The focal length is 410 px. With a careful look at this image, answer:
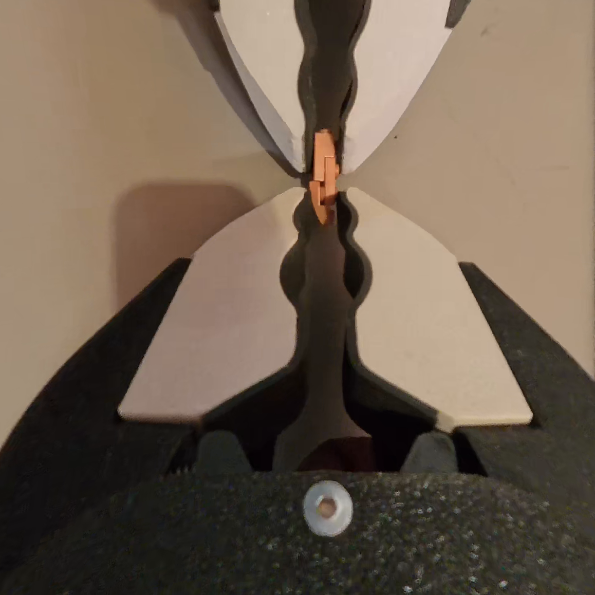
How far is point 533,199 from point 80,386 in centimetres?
17.0

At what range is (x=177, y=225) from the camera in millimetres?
149

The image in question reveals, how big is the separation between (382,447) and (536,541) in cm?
9.9

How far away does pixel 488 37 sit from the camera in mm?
163

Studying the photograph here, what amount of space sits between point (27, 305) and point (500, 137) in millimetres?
189

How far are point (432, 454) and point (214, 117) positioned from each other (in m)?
0.137

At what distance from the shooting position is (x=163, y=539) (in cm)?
5.4

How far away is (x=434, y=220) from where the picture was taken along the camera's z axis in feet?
0.520

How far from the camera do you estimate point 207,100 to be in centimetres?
15.1

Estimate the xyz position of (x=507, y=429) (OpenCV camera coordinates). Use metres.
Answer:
(0.032, 0.019, 0.066)

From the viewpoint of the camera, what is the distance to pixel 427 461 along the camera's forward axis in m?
0.062

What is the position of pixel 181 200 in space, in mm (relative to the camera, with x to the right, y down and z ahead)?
(-42, -37, 149)

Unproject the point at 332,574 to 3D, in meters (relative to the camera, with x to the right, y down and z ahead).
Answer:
(0.004, 0.029, 0.051)

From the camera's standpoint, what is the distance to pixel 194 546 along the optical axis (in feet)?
0.175

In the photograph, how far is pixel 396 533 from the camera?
5.3cm

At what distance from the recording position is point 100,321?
5.75 inches
